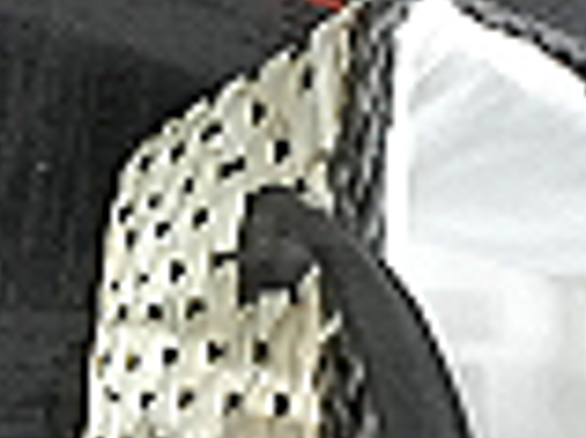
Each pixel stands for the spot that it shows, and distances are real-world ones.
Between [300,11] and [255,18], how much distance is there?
42mm

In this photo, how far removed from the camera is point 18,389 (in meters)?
0.375

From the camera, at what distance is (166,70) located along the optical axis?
44.2cm

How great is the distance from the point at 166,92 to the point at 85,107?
0.057 meters

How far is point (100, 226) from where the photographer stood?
409 millimetres

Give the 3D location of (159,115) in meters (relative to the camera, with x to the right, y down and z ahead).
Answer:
(-0.086, -0.067, 0.437)

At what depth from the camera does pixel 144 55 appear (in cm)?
43.4

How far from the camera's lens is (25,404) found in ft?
1.237

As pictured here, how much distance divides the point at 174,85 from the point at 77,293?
0.150 m

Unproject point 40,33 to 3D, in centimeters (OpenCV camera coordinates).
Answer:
(-14.7, -10.7, 39.5)

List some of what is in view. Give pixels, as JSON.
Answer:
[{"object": "basket", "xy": [211, 397]}, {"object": "black loop handle", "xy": [396, 382]}]

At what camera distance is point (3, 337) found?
37.2cm

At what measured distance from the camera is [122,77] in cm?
42.4

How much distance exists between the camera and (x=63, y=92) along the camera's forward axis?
401 mm

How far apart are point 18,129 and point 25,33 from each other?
56 mm
